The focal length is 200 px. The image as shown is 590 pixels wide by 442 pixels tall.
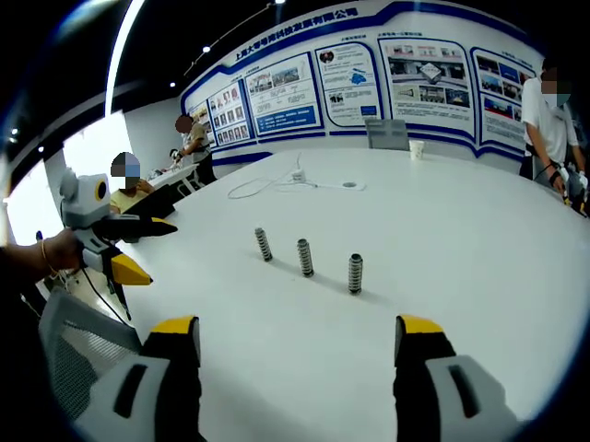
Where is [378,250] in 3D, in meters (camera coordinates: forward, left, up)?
(0.287, -0.126, -0.037)

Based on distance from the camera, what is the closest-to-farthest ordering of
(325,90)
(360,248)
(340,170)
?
(360,248)
(340,170)
(325,90)

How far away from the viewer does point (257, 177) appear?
786mm

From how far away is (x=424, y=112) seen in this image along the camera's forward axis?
1412mm

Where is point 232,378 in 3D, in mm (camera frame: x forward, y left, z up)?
(150, 69, -160)

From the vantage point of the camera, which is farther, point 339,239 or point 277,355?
point 339,239

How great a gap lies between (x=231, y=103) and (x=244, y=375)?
3596mm

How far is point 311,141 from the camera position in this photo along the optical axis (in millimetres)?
2408

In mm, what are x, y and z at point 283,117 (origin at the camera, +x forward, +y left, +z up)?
(2402, 210, 1548)

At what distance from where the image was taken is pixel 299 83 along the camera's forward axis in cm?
197.0

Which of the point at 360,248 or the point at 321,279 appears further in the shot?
the point at 360,248

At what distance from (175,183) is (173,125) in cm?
288.8

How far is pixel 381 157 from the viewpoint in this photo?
2.565 ft

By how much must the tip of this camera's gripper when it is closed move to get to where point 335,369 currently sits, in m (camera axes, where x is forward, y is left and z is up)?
(0.025, -0.032, -0.077)

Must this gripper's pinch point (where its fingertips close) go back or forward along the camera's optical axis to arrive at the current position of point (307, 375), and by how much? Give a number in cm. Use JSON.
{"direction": "forward", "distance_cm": 2.5}

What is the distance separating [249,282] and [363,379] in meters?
0.208

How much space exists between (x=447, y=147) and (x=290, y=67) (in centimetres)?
211.4

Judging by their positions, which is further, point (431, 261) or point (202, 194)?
point (202, 194)

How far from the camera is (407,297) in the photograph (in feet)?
0.664

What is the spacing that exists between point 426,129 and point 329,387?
7.302 ft

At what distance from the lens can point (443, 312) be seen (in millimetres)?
167

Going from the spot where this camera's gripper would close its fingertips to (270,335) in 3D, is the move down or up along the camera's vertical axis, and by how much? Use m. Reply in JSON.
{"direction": "down", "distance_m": 0.062}

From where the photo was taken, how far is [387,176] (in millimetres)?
567

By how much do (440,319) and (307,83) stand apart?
2.594 meters

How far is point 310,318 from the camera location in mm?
211

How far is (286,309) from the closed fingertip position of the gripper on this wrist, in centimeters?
11.0

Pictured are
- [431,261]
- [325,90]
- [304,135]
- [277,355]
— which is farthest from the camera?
[304,135]
